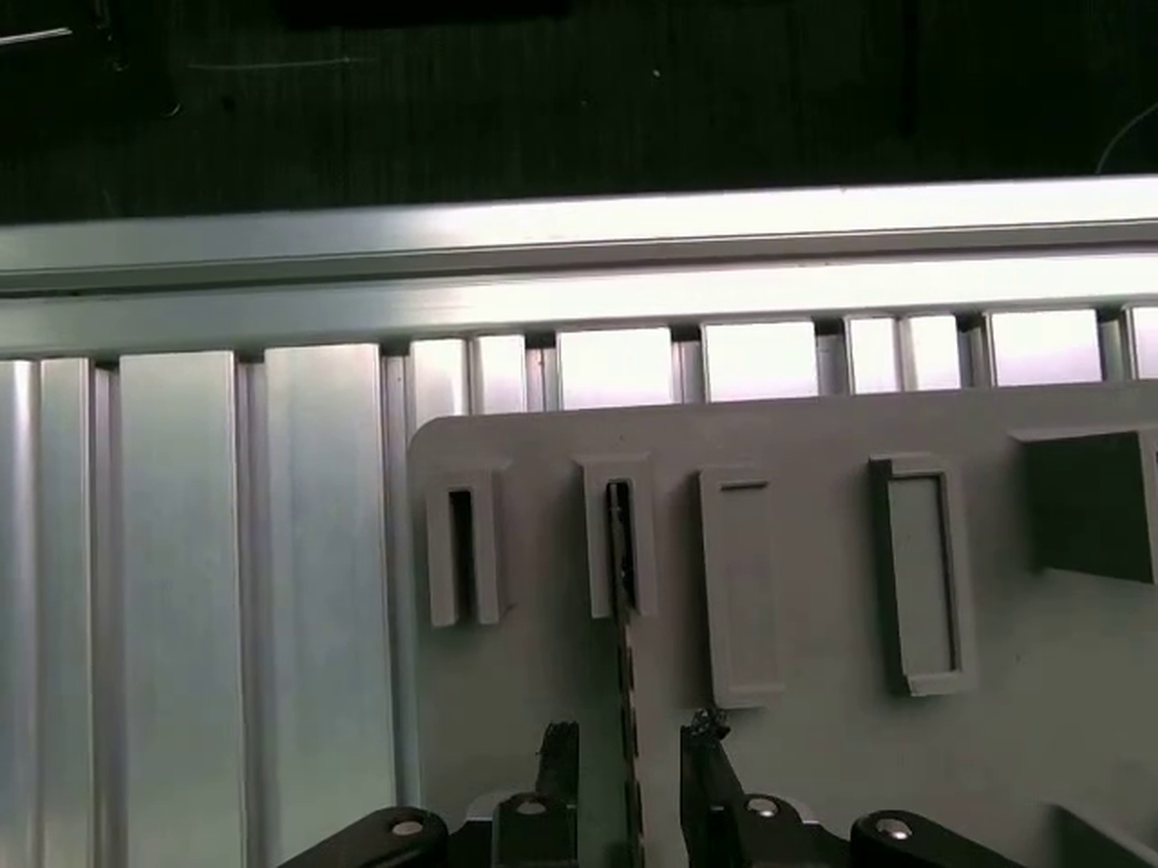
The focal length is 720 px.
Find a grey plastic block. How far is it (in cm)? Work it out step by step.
Position in the image: (918, 505)
Edge pixels: (915, 454), (932, 696)
Size in the image = sqrt((932 - 915)^2 + (696 - 454)^2) = 243 px
True size: about 5.9 cm
Depth = focal length * true size / size in the image = 720 * 5.9 / 243 = 17.5 cm
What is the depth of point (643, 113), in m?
1.03
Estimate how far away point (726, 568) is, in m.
0.18
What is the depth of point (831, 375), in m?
0.20
